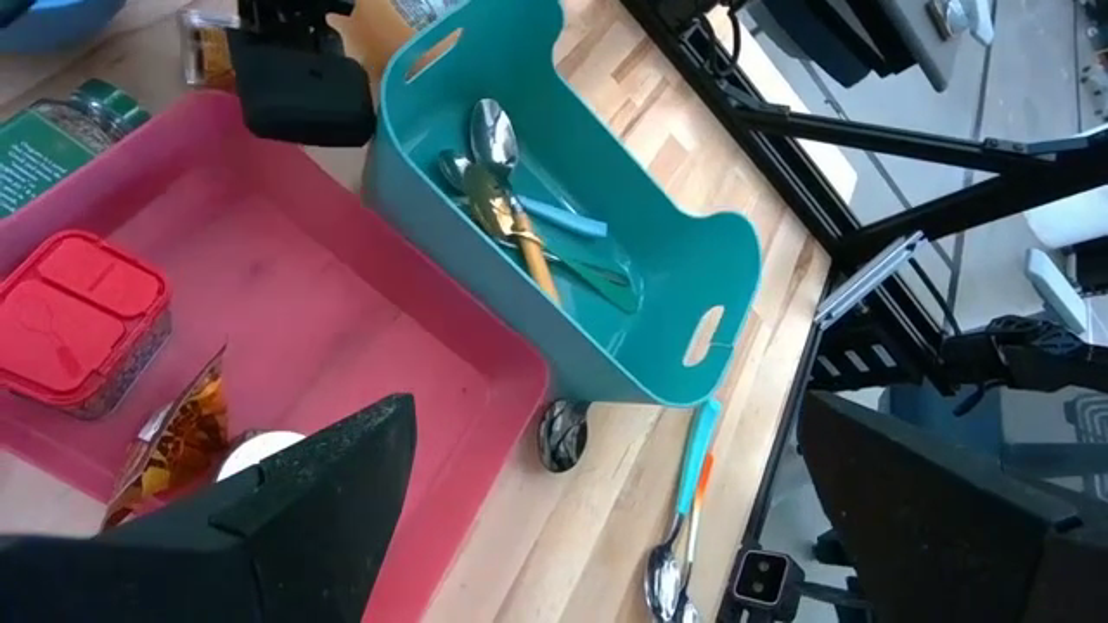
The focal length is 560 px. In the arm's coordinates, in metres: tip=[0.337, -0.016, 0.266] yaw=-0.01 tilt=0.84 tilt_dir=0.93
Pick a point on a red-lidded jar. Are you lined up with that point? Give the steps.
Red-lidded jar: at (87, 326)
Going straight down, the gripper lands at: (321, 464)
Offset right in the picture ~ -0.111 m
Offset up in the picture ~ 0.048 m
Picture right, in the arm's axes = (cos(yaw), sin(yaw)) = (cos(-0.01), sin(-0.01)) = (1.000, -0.010)
Picture up, in the arm's axes = (-sin(yaw), cos(yaw)) = (0.010, 1.000)
Move = offset right * picture right + offset up * picture up = -0.111 * (1.000, -0.010) + 0.048 * (0.010, 1.000) = (-0.111, 0.049) m
New position = tip + move = (0.337, -0.016) + (-0.111, 0.049) = (0.226, 0.033) m
Distance to move = sqrt((-0.111)**2 + 0.049**2) = 0.121 m
Lined up (within 0.02 m)? 0.121 >= 0.02, so no
